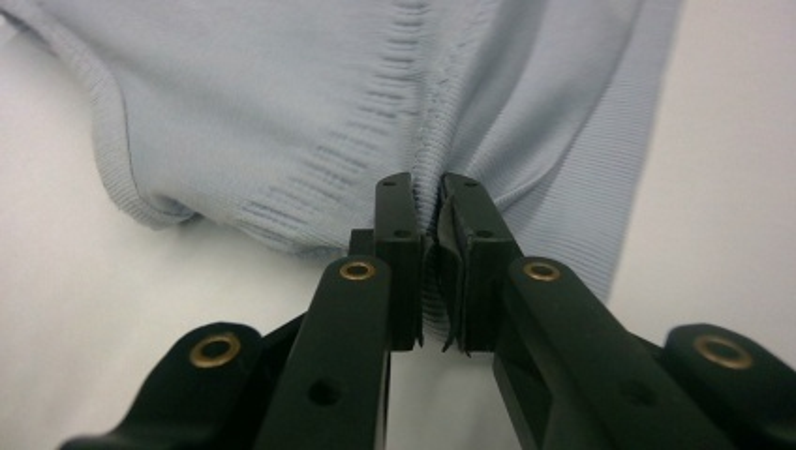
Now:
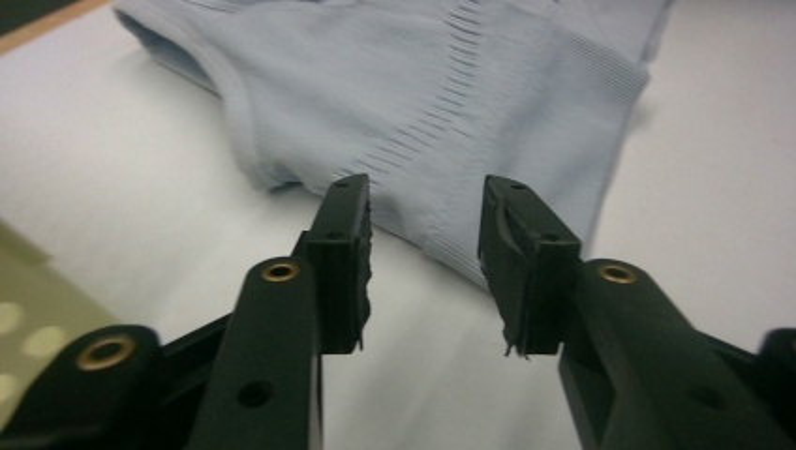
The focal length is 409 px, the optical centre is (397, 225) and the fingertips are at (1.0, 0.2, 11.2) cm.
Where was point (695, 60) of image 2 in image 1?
out of view
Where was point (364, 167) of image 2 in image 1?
[281, 196]
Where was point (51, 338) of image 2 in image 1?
out of view
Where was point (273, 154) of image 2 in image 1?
[153, 186]
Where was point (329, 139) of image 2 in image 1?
[232, 154]
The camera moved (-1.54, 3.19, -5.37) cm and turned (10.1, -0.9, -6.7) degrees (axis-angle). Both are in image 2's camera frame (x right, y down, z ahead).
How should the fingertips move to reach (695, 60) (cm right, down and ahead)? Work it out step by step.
Same point in image 1: out of view, so can't triangulate
Estimated depth: about 23.6 cm
Right of the camera: about 17.4 cm
Down from the camera: about -9.6 cm
From the fingertips = (right, down, depth) - fingertips = (17.4, -9.6, 23.6) - (1.0, 0.2, 11.2) = (16.4, -9.8, 12.4) cm
If I closed now, would that point be between the fingertips? no
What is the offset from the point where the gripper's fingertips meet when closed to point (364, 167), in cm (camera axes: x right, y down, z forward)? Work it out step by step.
Same point in image 1: (281, 196)
Lens distortion: small
With the camera's turn undone = (281, 196) rotated by (-10.1, 0.9, 6.7) degrees = (288, 255)
Disparity in y = 255 - 167 = 88 px
Pixels from centre = 255 - 225 = 30 px
Depth = (focal length * move down - pixels from centre * move ahead) / disparity = (409 * 3.19 - 30 * (-5.37)) / 88 = (1304.71 - (-161.1)) / 88 = 1465.81 / 88 = 16.7 cm
Right of the camera = (x - centre x) * depth / focal length = (364 - 397) * 16.7 / 409 = -1.3 cm
Down from the camera = (y - centre y) * depth / focal length = (167 - 225) * 16.7 / 409 = -2.4 cm
From the fingertips = (right, down, depth) - fingertips = (-1.3, -2.4, 16.7) - (1.0, 0.2, 11.2) = (-2.3, -2.6, 5.5) cm
If I closed now, would that point be between the fingertips? no
